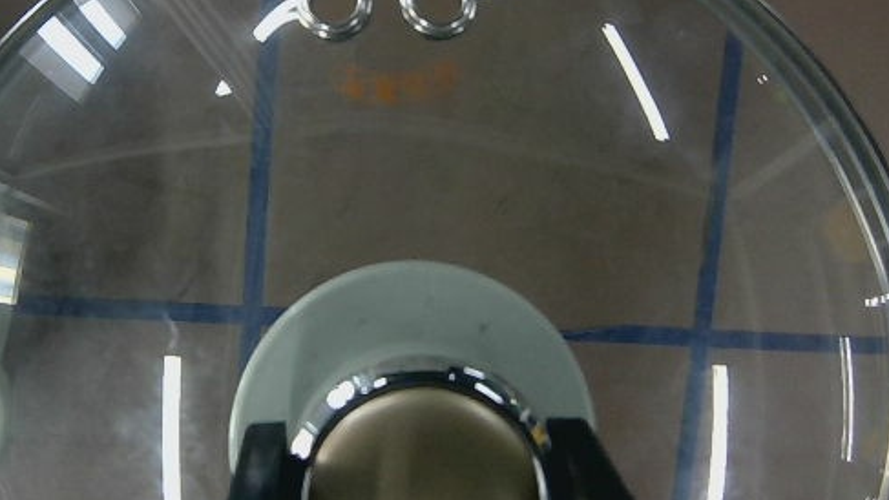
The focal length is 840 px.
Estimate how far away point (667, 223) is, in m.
0.38
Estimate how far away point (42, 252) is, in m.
0.22
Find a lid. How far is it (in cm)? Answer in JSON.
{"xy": [734, 322], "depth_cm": 38.2}
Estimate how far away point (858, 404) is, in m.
0.20
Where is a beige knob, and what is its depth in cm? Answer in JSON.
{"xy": [426, 495], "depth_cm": 13.4}
